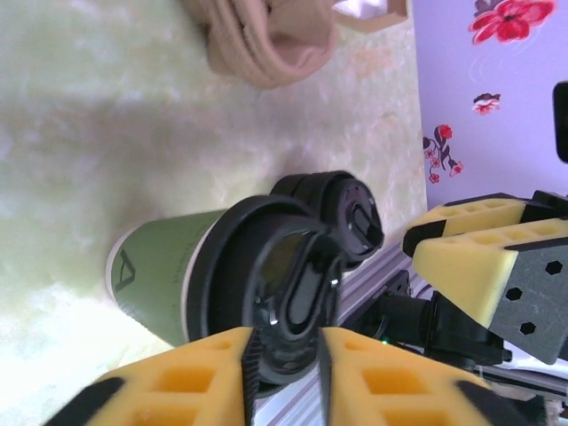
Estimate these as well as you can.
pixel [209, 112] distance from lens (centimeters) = 26.5
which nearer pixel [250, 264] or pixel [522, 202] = pixel [250, 264]
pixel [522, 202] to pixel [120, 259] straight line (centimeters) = 21.8
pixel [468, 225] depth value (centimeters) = 18.2
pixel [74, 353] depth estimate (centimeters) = 19.3
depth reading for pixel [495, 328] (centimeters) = 14.4
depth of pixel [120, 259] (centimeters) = 19.2
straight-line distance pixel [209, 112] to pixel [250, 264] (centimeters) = 17.2
